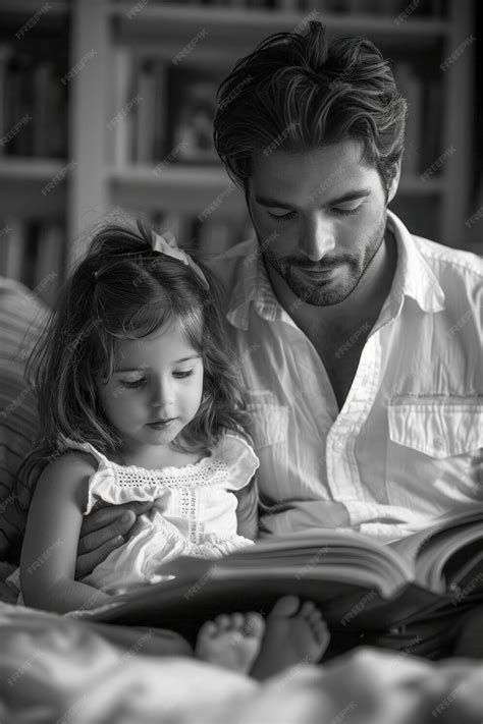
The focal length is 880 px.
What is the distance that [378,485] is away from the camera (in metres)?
1.32

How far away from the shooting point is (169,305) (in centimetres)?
116

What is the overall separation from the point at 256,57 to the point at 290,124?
0.18m

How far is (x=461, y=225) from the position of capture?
269cm

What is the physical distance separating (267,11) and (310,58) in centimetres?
152

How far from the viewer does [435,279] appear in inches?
53.6

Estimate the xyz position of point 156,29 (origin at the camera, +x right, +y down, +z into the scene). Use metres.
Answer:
(-0.26, -1.03, 2.71)

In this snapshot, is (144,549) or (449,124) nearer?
(144,549)

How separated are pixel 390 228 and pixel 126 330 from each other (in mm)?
531

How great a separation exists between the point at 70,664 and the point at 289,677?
17cm

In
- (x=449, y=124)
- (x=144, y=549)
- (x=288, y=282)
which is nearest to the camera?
(x=144, y=549)

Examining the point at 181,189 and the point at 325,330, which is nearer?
the point at 325,330

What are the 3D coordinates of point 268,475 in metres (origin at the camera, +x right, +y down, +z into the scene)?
(0.04, 0.17, 1.33)

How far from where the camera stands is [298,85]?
1218 mm

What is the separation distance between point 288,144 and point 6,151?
1.74 metres

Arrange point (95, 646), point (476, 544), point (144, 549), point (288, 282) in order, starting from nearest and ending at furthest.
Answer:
point (95, 646)
point (476, 544)
point (144, 549)
point (288, 282)

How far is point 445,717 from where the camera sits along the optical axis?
61cm

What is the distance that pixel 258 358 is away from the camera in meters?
1.38

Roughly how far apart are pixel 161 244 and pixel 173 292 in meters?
0.10

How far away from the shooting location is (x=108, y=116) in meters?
2.67

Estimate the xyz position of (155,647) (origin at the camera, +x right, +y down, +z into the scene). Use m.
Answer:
(-0.08, 0.27, 0.83)

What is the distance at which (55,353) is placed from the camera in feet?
3.99
